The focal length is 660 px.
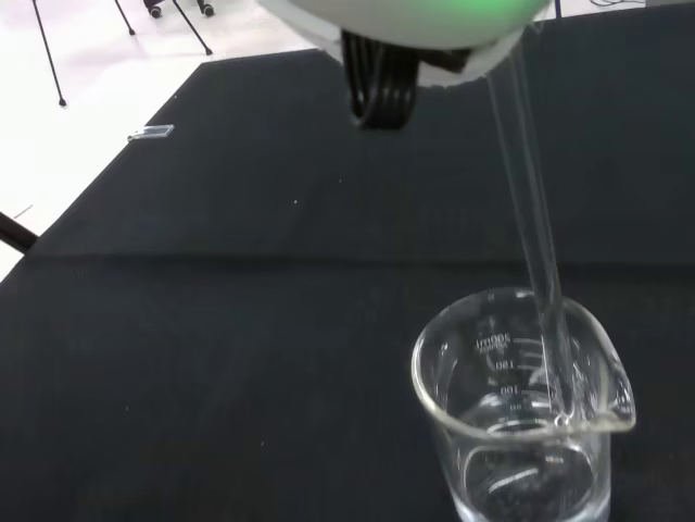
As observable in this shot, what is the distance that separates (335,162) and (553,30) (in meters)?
0.249

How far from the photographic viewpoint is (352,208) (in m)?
0.487

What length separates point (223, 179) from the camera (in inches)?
22.24

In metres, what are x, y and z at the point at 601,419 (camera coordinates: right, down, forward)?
(0.079, 0.050, 0.211)

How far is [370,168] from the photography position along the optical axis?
52.2 centimetres

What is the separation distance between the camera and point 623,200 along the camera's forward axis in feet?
1.380

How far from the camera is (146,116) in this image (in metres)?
2.513

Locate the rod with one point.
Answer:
(534, 218)

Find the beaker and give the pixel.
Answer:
(520, 413)

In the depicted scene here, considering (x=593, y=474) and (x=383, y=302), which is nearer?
(x=593, y=474)

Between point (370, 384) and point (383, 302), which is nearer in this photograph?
point (370, 384)

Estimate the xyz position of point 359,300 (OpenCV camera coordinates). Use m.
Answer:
(0.006, 0.024, 0.413)

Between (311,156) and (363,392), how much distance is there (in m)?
0.258

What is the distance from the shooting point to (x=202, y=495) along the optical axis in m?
0.337

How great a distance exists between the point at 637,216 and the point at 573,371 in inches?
7.44

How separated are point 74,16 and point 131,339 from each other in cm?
381.9

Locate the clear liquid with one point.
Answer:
(527,479)

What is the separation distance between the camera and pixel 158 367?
41.4 centimetres

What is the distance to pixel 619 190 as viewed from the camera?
1.406ft

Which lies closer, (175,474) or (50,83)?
(175,474)
